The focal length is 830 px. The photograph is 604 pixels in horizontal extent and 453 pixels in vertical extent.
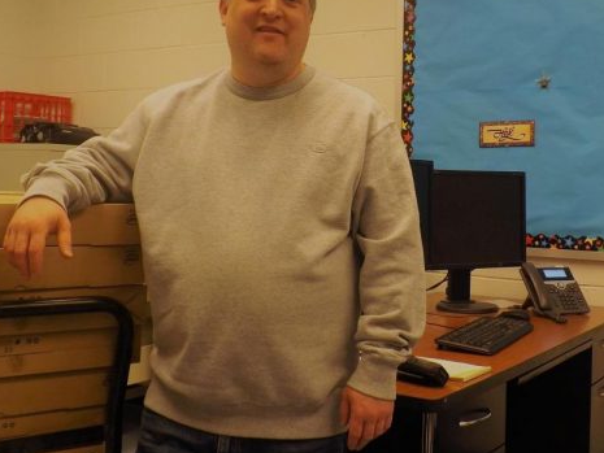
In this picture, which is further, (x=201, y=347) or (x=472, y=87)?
(x=472, y=87)

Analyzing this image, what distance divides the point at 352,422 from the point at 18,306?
1.90 feet

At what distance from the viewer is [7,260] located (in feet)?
4.73

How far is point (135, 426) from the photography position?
7.09 feet

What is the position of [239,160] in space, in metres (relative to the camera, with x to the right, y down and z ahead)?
(-0.10, -0.11, 1.39)

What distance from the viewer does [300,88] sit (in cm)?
144

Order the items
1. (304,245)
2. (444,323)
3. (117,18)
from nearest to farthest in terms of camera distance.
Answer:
1. (304,245)
2. (444,323)
3. (117,18)

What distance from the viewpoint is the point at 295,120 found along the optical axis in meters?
1.40

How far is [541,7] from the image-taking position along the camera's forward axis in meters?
2.94

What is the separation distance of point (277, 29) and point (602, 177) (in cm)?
184

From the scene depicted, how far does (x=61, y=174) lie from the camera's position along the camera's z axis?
145cm

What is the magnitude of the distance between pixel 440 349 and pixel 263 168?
34.6 inches

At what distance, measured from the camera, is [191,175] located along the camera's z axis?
141 centimetres

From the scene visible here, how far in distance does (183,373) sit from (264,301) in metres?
0.19

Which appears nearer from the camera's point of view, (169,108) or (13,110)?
(169,108)

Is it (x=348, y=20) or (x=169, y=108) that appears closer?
(x=169, y=108)

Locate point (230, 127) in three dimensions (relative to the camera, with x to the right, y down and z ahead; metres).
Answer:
(-0.12, -0.17, 1.42)

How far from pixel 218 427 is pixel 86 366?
32cm

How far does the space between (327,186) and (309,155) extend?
6cm

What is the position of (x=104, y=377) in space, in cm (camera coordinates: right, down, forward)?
(-36, 27, 159)

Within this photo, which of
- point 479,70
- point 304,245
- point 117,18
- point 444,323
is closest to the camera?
point 304,245

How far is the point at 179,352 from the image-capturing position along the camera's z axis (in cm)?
143

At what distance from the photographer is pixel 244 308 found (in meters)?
1.35
